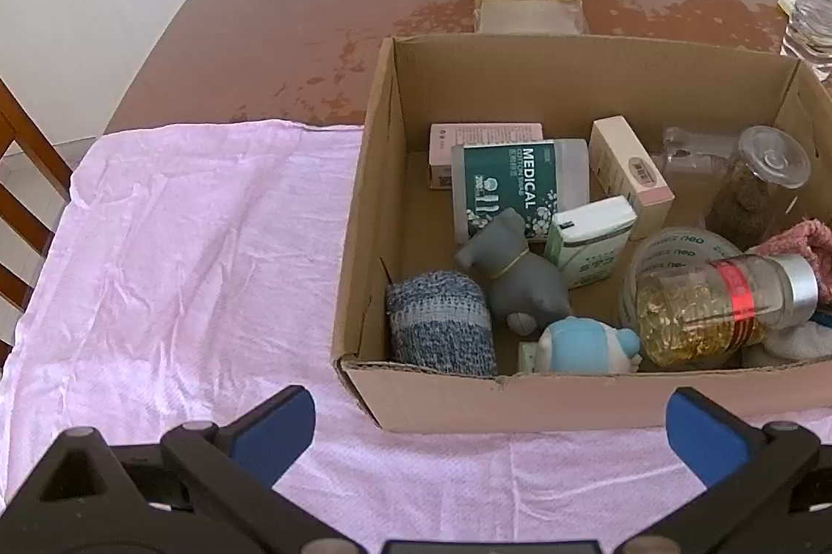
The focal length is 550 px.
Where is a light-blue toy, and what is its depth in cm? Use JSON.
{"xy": [586, 345], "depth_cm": 24.8}
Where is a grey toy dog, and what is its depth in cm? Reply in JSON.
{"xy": [520, 276], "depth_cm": 28.5}
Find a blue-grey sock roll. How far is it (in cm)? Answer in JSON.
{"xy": [439, 320], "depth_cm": 27.6}
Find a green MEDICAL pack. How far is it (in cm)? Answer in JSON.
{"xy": [520, 188], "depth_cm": 31.7}
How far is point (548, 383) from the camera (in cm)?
20.0
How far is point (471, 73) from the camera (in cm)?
33.4
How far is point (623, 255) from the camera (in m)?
0.351
